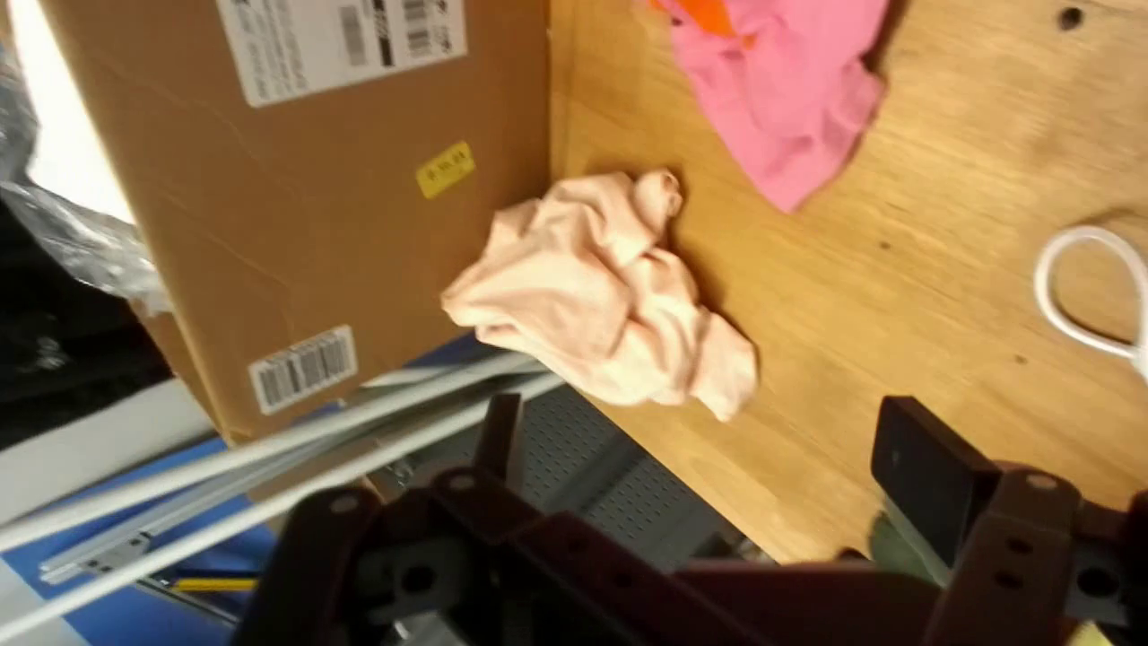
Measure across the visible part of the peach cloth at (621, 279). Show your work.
True size ~ 22.6 cm
Endpoints: (494, 216), (749, 342)
Size in pixels = sqrt((749 - 494)**2 + (342 - 216)**2) = 284 px
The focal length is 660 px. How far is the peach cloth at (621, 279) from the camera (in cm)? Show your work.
Distance from the camera = focal length * true size / size in pixels = 660 * 22.6 / 284 = 52.5 cm
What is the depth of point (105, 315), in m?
0.741
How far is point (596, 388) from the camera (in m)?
0.531
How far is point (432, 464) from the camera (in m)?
1.264
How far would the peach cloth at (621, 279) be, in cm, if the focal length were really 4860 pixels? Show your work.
Distance from the camera = focal length * true size / size in pixels = 4860 * 22.6 / 284 = 386.7 cm
